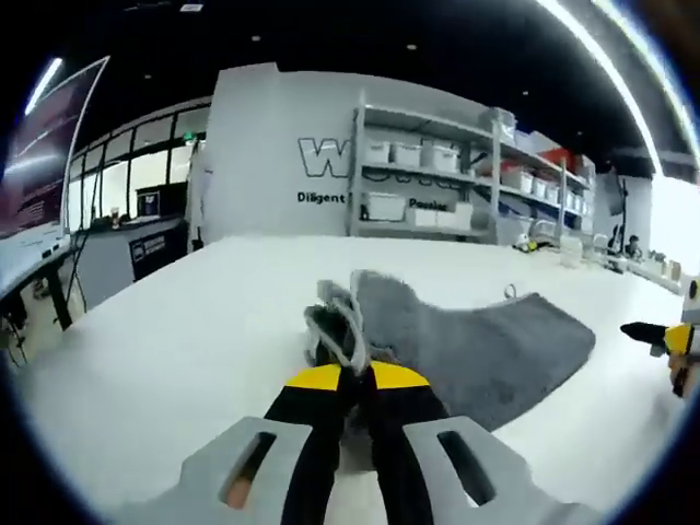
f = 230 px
Depth estimate for the grey towel at [481, 345], please.
A. 1.9 inches
B. 8.1 inches
C. 3.9 inches
D. 16.7 inches
B
What's the as-the-crow-flies distance from the grey towel at [481, 345] to the white desk at [164, 339]?
A. 14.1 inches
B. 3.9 inches
C. 7.4 inches
D. 2.0 inches
A
What's the z-distance of the point at [492, 386] from the camera?
A. 6.1 inches
B. 11.7 inches
A
Okay, the point at [362, 100] versus the white desk at [164, 339]: which one's closer to the camera?
A. the point at [362, 100]
B. the white desk at [164, 339]
B
For the log: distance between the point at [508, 205] and the point at [181, 361]?
A. 148.4 inches
B. 96.8 inches
A
Would you say the point at [324, 164] is behind the point at [244, 266], depth-wise, from the camera's view?
A. Yes
B. No
A
In this photo, does the point at [516, 93] lie less than 30 inches from the point the shot was taken from?
A. No
B. Yes
A
Which one's further back, the point at [181, 361] or the point at [508, 205]?
A. the point at [181, 361]
B. the point at [508, 205]
B
